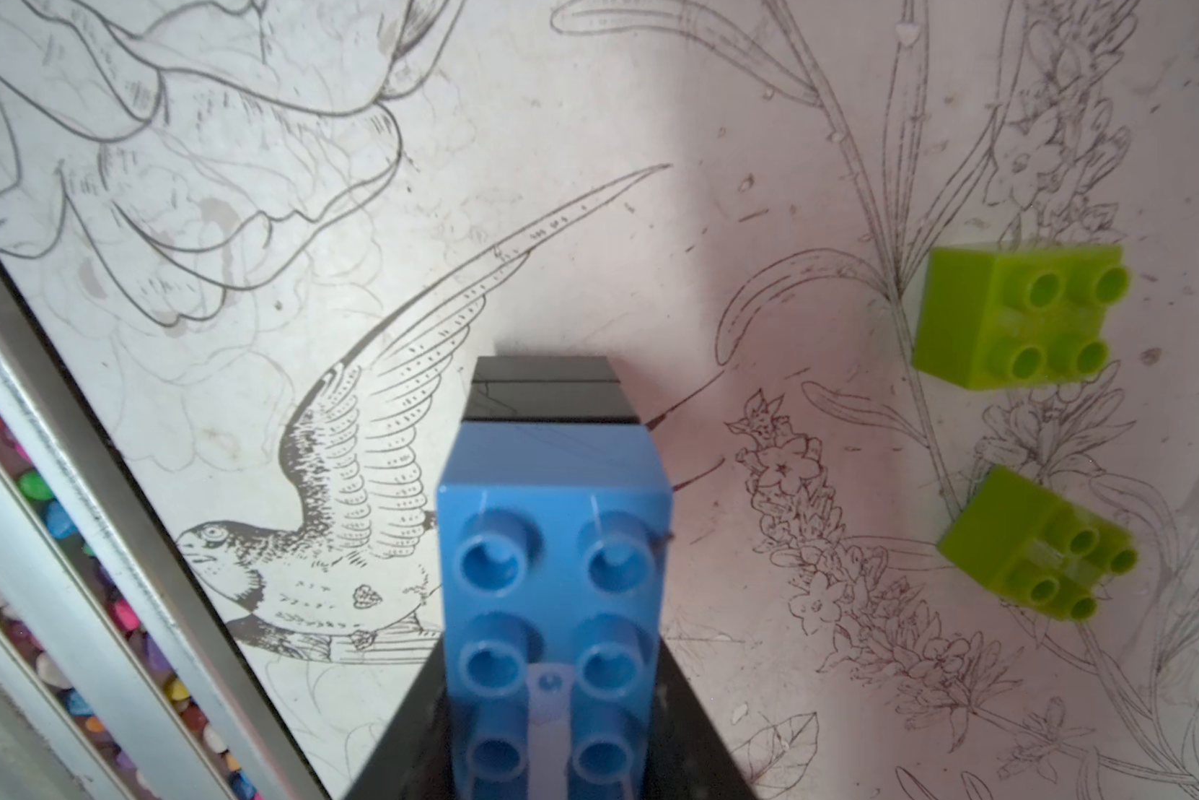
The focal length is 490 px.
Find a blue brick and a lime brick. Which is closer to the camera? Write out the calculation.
Blue brick: at (552, 494), depth ≈ 6.6 cm
Lime brick: at (1014, 311), depth ≈ 11.4 cm
Depths: 6.6 < 11.4
Answer: blue brick
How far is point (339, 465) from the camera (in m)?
0.134
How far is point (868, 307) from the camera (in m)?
0.132
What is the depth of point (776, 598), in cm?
16.0
